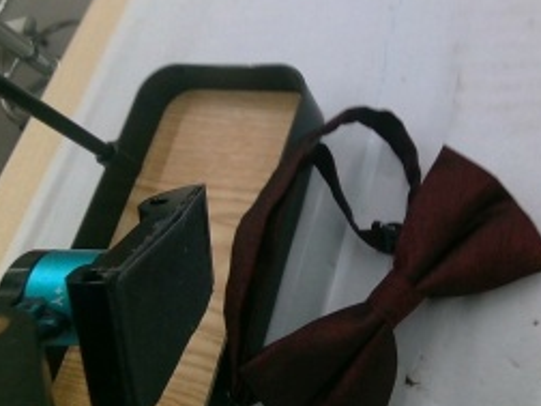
How wide must the gripper open to fit around the knot at pixel x=393, y=299? -> 1.4 centimeters wide.
